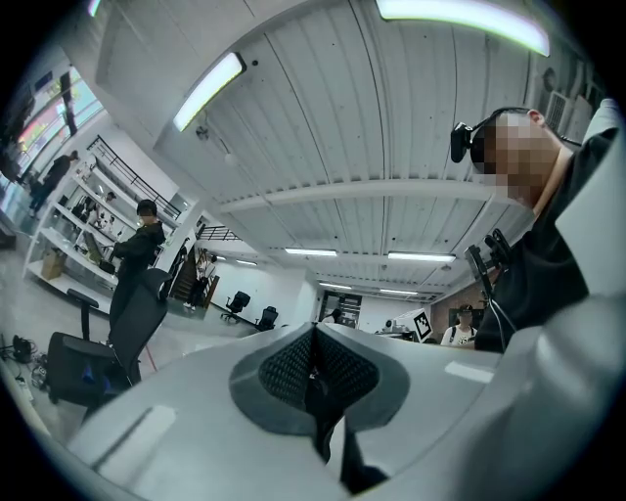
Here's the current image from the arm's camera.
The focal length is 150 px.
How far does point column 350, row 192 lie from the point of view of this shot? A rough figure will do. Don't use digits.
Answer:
One hundred eighty centimetres
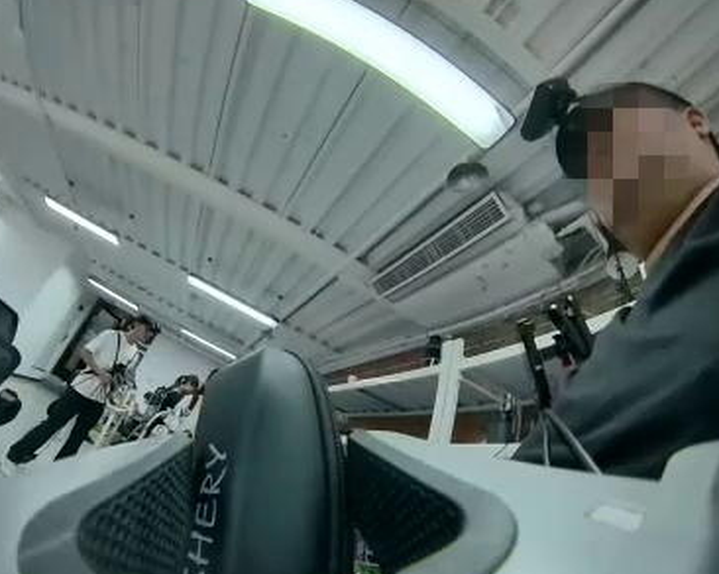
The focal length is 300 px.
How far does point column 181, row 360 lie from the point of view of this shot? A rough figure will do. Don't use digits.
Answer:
Five hundred twenty-eight centimetres
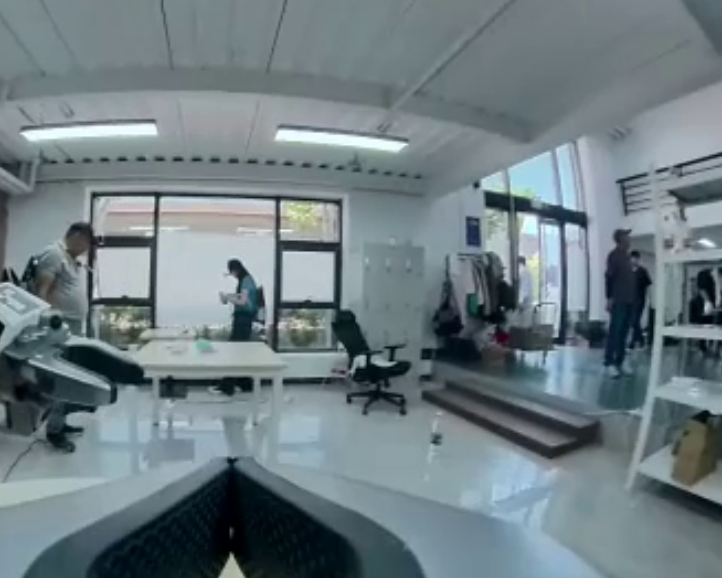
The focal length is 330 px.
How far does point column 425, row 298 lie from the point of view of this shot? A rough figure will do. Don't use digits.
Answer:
Five hundred seven centimetres
